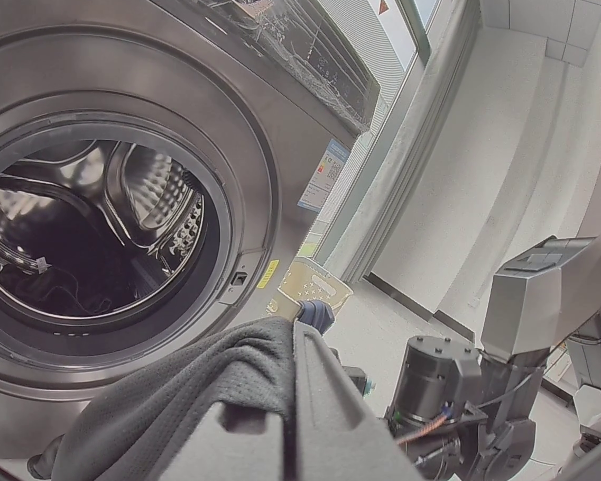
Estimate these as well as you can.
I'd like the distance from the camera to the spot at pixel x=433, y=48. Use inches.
68.1 inches
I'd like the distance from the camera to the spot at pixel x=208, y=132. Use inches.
9.9 inches
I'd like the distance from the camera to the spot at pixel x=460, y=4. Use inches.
61.0 inches
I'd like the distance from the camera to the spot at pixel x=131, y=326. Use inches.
14.4 inches
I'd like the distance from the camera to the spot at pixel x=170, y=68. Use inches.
7.4 inches
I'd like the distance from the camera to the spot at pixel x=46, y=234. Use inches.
16.0 inches
